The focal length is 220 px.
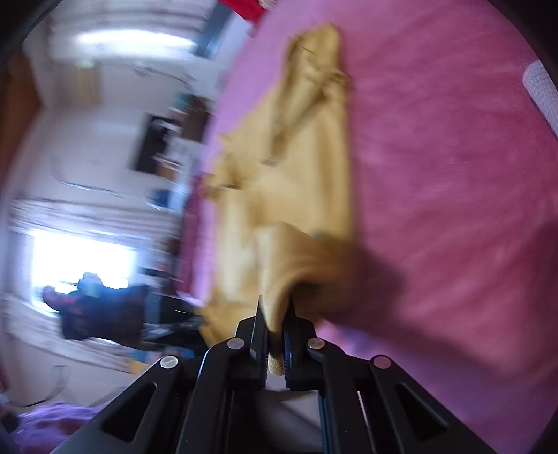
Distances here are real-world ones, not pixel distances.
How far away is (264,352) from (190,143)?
2371 mm

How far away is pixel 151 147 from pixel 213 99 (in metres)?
0.911

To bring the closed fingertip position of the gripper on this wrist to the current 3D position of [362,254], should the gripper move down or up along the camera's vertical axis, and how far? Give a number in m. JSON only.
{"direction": "up", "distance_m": 0.029}

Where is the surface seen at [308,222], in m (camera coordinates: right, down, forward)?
(0.030, -0.018, 0.185)

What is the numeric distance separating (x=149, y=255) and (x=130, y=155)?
1.342 meters

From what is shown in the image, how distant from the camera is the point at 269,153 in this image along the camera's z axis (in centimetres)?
27.1

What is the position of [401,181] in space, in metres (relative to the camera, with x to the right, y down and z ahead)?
(0.078, -0.038, 0.111)

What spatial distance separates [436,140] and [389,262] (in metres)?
0.080

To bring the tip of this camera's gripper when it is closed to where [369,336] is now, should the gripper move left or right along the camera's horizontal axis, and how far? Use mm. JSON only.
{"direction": "right", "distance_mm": 58}

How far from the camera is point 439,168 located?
0.087 meters

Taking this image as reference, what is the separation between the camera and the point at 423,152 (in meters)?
0.096

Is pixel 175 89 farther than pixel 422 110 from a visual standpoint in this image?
Yes

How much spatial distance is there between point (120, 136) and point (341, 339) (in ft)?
10.005

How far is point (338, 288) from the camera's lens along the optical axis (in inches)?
5.11

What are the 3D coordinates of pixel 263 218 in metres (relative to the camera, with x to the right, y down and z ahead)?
(-0.014, -0.031, 0.269)

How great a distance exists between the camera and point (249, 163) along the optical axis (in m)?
0.336

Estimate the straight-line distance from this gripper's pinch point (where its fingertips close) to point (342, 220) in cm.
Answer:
7.4

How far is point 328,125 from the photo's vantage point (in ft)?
0.575

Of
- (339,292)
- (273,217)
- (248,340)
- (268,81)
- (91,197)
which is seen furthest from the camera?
(91,197)

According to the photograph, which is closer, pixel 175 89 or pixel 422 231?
pixel 422 231

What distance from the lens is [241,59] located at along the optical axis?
34.36 inches

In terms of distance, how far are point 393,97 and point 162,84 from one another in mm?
2815

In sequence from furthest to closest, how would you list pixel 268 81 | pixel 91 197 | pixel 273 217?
pixel 91 197, pixel 268 81, pixel 273 217

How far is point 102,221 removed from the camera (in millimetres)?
1657

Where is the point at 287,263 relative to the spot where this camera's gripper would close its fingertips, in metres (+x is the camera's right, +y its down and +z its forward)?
(0.006, -0.026, -0.021)

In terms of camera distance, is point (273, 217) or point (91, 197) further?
point (91, 197)

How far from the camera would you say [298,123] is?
0.224 metres
